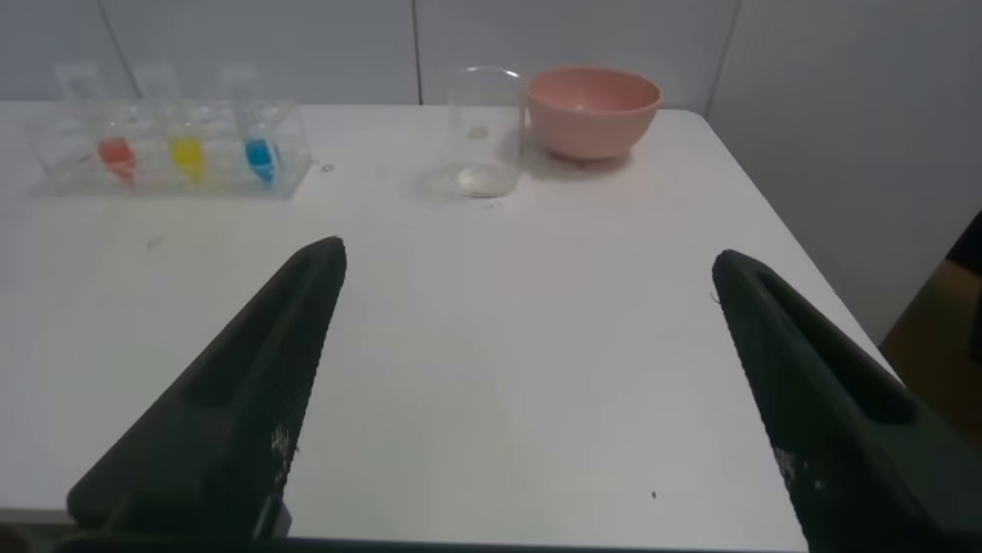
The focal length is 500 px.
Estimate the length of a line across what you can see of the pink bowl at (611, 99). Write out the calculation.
Real size ≈ 12.6 cm
Edge pixels: (530, 113), (654, 113)
Size in pixels = 654 - 530 = 124 px
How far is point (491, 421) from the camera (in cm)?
30.6
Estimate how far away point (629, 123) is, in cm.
49.9
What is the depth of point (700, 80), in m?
0.667
